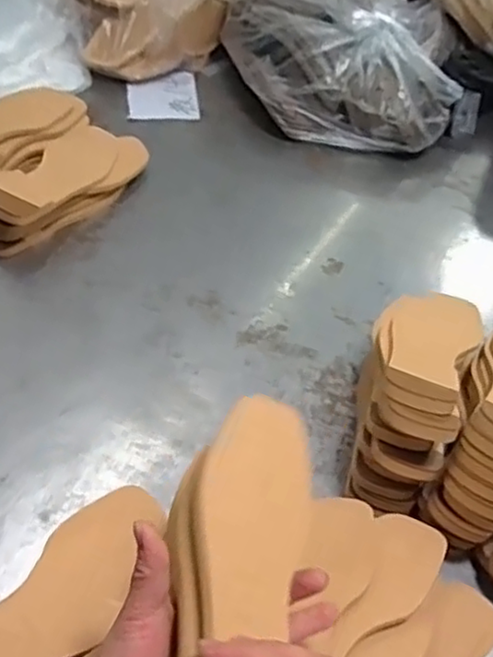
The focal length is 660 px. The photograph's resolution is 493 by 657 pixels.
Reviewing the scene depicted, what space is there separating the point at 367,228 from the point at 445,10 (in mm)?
396

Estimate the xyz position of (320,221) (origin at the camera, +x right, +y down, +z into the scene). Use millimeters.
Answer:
(92, -131, 871)

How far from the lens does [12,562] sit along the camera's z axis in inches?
21.95

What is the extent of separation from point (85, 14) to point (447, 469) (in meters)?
0.822

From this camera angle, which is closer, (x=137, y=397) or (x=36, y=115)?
(x=137, y=397)

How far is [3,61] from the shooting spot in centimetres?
97.3

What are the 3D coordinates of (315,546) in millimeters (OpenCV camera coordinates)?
(56, 176, 520)

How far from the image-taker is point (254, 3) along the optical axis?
0.953m

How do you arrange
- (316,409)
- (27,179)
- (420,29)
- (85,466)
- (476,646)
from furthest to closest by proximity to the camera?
(420,29) → (27,179) → (316,409) → (85,466) → (476,646)

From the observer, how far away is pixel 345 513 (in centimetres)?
55.6

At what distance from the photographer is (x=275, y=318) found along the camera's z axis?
2.486 ft

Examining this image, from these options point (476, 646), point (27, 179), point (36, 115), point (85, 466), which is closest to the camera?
point (476, 646)

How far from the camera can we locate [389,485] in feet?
1.978

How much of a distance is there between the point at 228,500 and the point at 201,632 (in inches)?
2.87

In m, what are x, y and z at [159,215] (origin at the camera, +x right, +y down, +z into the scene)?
(-0.109, -0.137, 0.848)

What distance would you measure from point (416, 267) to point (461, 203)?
13.0cm

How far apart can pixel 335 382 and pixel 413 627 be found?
277 millimetres

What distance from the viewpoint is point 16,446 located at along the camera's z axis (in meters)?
0.629

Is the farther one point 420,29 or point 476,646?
point 420,29

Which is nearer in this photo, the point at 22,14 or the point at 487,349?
the point at 487,349

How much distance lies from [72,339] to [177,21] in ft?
1.697

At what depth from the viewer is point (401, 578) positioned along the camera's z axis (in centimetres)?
52.6

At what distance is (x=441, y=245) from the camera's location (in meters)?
0.851
